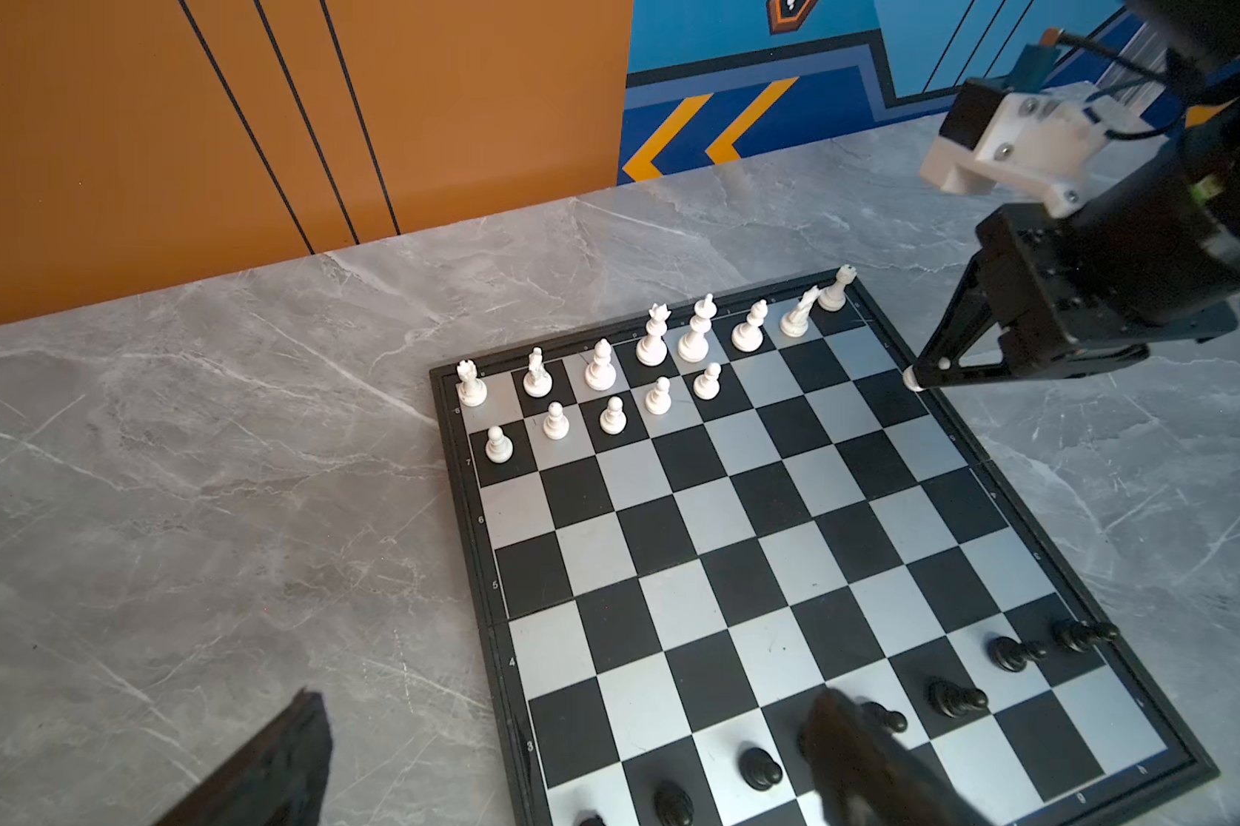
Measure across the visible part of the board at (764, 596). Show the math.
Actual size ≈ 31.6 cm
Edges: (484, 651), (1050, 541)
Apparent size = sqrt((1050 - 484)^2 + (651 - 541)^2) = 577 px
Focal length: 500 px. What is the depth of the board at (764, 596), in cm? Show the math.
Depth = focal length * actual size / apparent size = 500 * 31.6 / 577 = 27.4 cm
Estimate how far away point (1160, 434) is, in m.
0.336
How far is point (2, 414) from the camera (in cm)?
33.4
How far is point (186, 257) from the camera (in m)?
0.393
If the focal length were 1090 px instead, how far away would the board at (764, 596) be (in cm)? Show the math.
Depth = focal length * actual size / apparent size = 1090 * 31.6 / 577 = 59.7 cm
